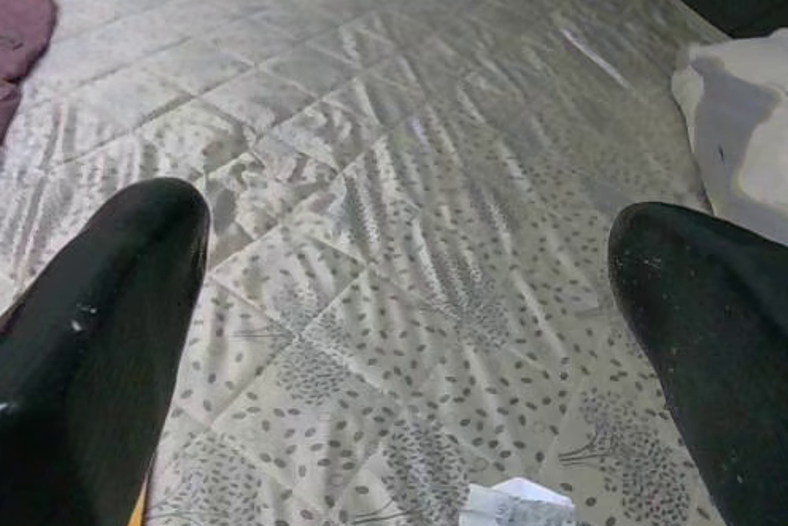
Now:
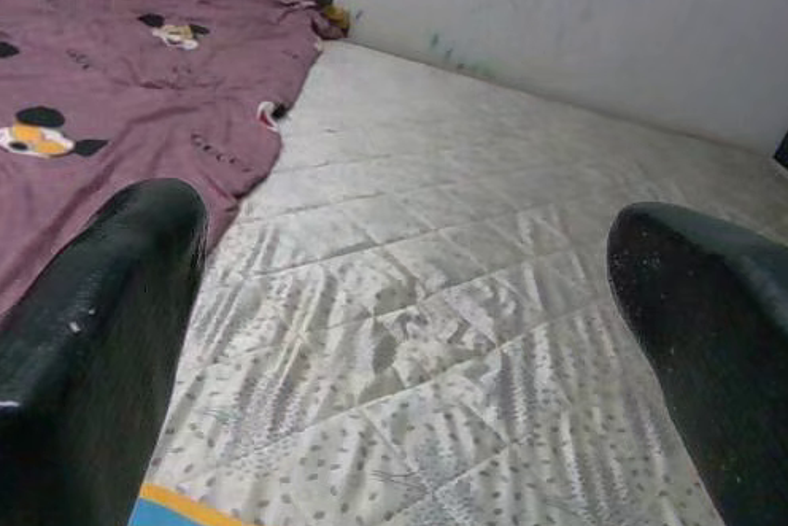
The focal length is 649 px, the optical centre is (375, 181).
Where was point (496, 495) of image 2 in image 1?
[361, 316]
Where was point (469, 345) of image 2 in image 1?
[311, 178]
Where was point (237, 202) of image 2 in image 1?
[15, 87]
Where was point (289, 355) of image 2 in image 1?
hidden
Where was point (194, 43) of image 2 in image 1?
out of view
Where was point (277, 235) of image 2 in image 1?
[74, 114]
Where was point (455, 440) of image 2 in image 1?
[312, 278]
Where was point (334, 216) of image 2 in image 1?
[138, 77]
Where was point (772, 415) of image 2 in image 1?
on the gripper
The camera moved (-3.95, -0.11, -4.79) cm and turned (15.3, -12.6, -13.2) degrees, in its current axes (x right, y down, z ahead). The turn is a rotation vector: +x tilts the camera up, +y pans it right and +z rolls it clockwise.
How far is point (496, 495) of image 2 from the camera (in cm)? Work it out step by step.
Same point in image 1: (361, 316)
Lens distortion: small
With the camera's turn undone = (361, 316) rotated by (-15.3, 12.6, 13.2) degrees = (455, 525)
Disparity in x = 455 - 496 = -41 px
Pixels from centre = 455 - 375 = 80 px
Depth = (focal length × move right - pixels from centre × move ahead) / disparity = (649 × (-3.95) - 80 × (-4.79)) / (-41) = (-2563.55 - (-383.2)) / (-41) = -2180.35 / (-41) = 53.2 cm
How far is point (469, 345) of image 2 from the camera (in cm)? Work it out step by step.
Same point in image 1: (311, 178)
Lens distortion: small
With the camera's turn undone = (311, 178) rotated by (-15.3, 12.6, 13.2) degrees = (436, 356)
Disparity in x = 436 - 469 = -33 px
Pixels from centre = 436 - 375 = 61 px
Depth = (focal length × move right - pixels from centre × move ahead) / disparity = (649 × (-3.95) - 61 × (-4.79)) / (-33) = (-2563.55 - (-292.19)) / (-33) = -2271.36 / (-33) = 68.8 cm
